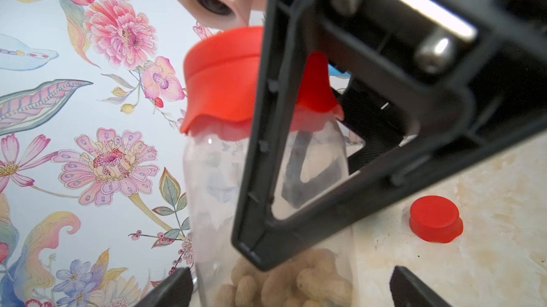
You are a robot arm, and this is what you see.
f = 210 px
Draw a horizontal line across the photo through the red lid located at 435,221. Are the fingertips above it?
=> No
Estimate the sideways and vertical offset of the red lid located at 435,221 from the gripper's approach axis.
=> Right by 218 mm and down by 130 mm
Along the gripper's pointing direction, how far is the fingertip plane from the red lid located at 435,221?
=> Approximately 181 mm
